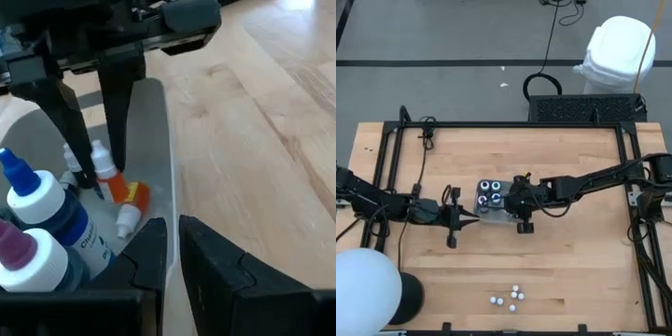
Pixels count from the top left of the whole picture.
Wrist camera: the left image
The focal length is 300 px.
distance from camera to the small orange bottle seen at (120, 191) in cm? Round it. Don't use digits. Answer: twenty-two centimetres
Is the gripper pointing at the small orange bottle seen at (120, 191) tightly enough, meaning within 2 centimetres? Return a boolean. Answer: false
